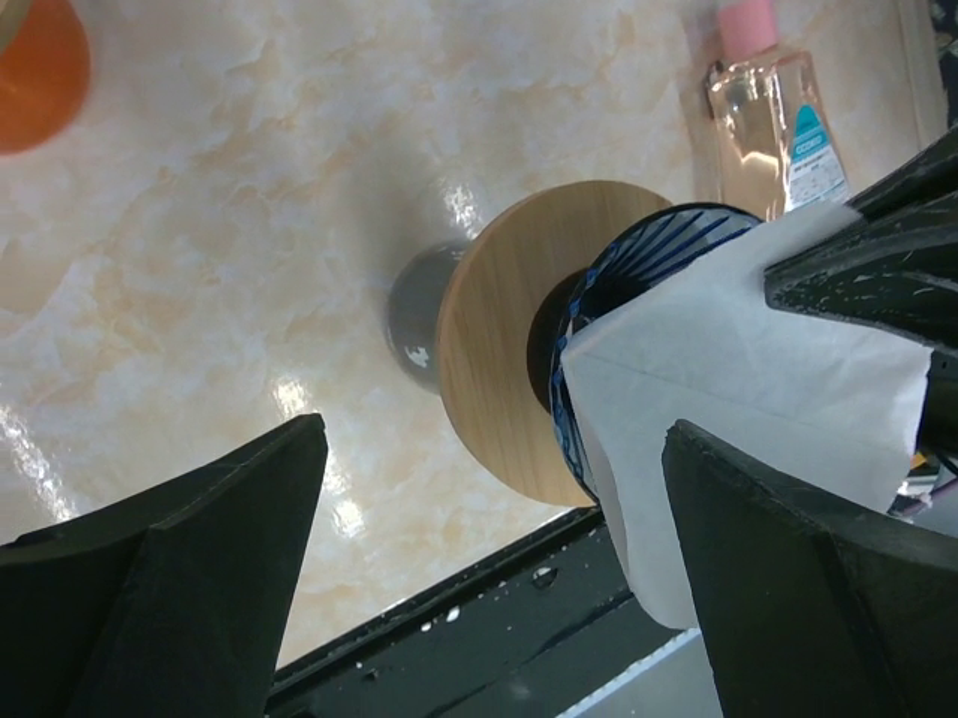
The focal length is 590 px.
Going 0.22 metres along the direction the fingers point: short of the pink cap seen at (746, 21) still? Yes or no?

yes

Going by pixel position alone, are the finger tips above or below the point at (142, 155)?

below

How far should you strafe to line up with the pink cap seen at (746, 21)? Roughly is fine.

right by 6 inches

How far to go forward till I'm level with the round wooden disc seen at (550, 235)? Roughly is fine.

3 inches

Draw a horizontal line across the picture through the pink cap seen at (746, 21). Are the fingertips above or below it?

below

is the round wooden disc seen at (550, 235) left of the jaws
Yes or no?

no

